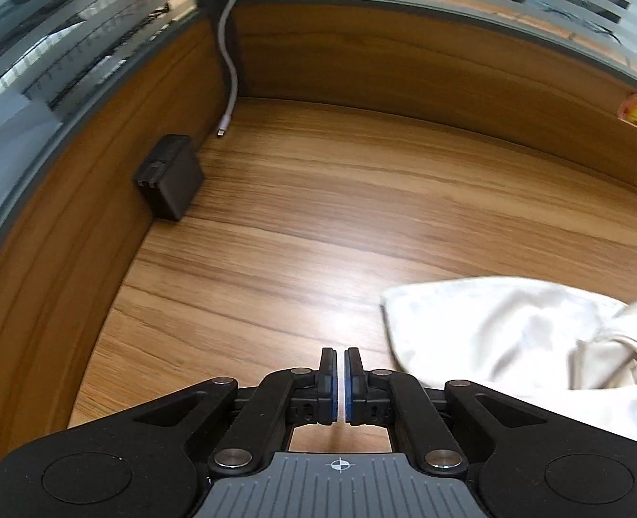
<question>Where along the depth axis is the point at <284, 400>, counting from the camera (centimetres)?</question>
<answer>About 8.3 centimetres</answer>
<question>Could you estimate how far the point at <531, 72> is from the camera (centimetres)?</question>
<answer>About 26.4 centimetres</answer>
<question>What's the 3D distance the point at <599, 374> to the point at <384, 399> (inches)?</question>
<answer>About 8.2 inches</answer>
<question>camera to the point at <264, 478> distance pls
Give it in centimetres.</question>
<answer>About 5.5 centimetres</answer>
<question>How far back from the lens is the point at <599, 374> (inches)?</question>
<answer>About 7.4 inches</answer>
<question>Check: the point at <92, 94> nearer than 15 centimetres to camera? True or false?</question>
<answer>False</answer>
